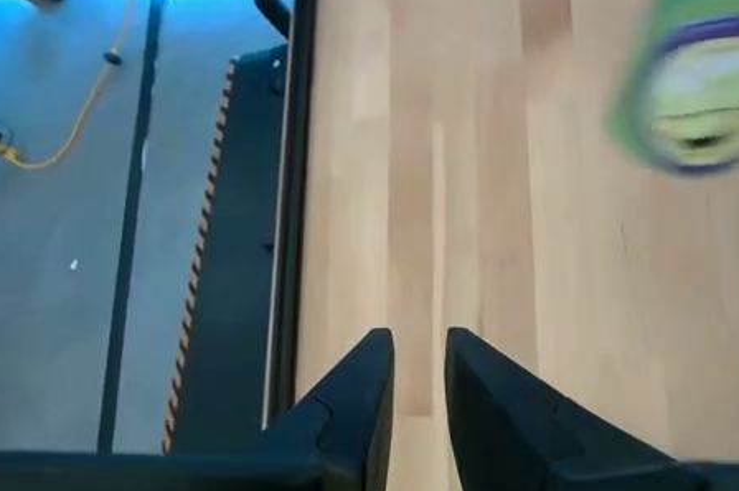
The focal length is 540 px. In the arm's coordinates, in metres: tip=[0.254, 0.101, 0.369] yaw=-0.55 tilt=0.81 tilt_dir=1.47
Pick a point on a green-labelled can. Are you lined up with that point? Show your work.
Green-labelled can: pixel (708, 86)
Where the gripper would land if lowered straight down: (573, 428)
Gap right in the image ≈ 0.083 m
Gap up in the image ≈ 0.104 m
Image right, in the arm's axes = (cos(yaw), sin(yaw)) = (cos(-0.55), sin(-0.55)) = (0.853, -0.523)
Image up, in the arm's axes = (-sin(yaw), cos(yaw)) = (0.523, 0.853)
Move = gap right · image right + gap up · image up = 0.083 · (0.853, -0.523) + 0.104 · (0.523, 0.853) = (0.125, 0.045) m
Goal = tip + move = (0.254, 0.101) + (0.125, 0.045) = (0.379, 0.146) m
Distance to move = √(0.125² + 0.045²) = 0.133 m
Lined up (within 0.02 m)? 0.133 ≥ 0.02, so no
